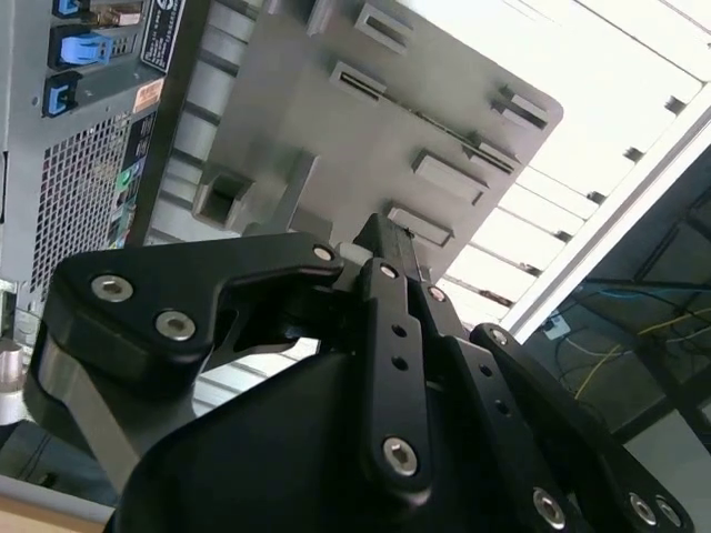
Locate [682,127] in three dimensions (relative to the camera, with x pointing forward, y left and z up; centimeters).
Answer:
(31.6, -23.9, 9.9)

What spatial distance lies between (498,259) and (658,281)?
103.2cm

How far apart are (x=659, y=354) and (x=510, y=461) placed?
5.411 feet

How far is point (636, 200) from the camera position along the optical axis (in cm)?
34.8

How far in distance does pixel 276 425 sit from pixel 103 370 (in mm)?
30

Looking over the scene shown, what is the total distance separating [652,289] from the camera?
47.25 inches

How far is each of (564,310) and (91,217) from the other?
134.0 centimetres

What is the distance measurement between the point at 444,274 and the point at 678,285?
1046mm

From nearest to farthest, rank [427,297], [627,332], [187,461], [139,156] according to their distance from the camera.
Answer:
[187,461], [427,297], [139,156], [627,332]

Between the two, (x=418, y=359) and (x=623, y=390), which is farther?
(x=623, y=390)

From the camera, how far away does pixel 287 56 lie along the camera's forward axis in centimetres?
29.6

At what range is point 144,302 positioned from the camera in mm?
75

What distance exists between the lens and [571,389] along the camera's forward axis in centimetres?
156.8

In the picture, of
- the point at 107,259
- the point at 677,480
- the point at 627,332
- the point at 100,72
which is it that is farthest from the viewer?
the point at 677,480

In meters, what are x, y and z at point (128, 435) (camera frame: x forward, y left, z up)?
(0.066, 0.034, -0.026)

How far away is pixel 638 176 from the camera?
337mm

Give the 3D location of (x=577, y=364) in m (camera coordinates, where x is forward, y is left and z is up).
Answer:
(1.499, -0.766, -0.349)

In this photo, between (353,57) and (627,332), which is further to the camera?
(627,332)

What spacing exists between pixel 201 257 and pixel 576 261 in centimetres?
36.5

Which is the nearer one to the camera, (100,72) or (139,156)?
(100,72)

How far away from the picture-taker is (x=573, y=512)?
0.223 ft

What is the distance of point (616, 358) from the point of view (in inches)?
58.29

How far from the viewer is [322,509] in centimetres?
6.1
